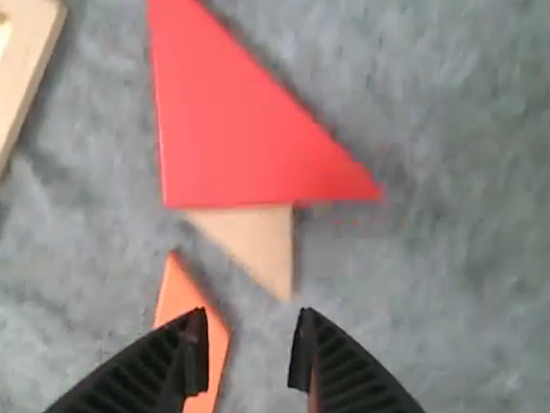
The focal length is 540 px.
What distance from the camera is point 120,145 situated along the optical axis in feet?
0.551

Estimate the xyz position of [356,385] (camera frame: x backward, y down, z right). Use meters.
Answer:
(-0.102, 0.034, 0.015)

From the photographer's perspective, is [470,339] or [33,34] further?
[470,339]

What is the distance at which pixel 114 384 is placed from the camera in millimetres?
95

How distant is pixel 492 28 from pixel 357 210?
6.8 centimetres

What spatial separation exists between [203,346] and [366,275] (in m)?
0.084

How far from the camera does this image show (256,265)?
173 millimetres

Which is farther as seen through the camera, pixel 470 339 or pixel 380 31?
pixel 470 339

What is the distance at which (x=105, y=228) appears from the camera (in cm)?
17.3

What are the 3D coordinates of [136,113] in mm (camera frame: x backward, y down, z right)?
(-166, -29, -43)

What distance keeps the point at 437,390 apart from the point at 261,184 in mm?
101

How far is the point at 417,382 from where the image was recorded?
194 millimetres

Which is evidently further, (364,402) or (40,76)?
(40,76)

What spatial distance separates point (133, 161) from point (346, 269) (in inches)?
3.09

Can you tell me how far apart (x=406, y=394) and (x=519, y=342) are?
11.5 centimetres

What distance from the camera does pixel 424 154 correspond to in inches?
7.00

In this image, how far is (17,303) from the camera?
0.175 meters

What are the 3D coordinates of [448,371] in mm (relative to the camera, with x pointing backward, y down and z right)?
(-194, 59, 62)

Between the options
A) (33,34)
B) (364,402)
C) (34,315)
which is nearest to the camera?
(364,402)

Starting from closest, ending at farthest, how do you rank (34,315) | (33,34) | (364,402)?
(364,402) → (33,34) → (34,315)

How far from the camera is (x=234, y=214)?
169mm

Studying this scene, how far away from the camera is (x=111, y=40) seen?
16.1cm

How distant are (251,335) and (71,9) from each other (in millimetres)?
117
